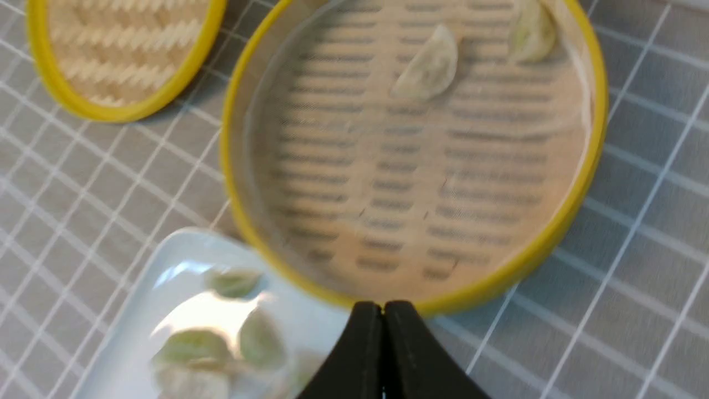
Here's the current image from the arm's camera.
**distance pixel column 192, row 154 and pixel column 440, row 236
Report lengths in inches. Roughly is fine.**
9

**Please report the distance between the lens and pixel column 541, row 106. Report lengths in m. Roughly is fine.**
0.34

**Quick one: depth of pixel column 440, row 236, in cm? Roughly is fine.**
34

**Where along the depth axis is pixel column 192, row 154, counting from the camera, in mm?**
448

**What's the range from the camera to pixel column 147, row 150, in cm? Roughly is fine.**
46

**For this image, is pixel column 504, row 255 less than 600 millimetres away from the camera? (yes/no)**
Yes.

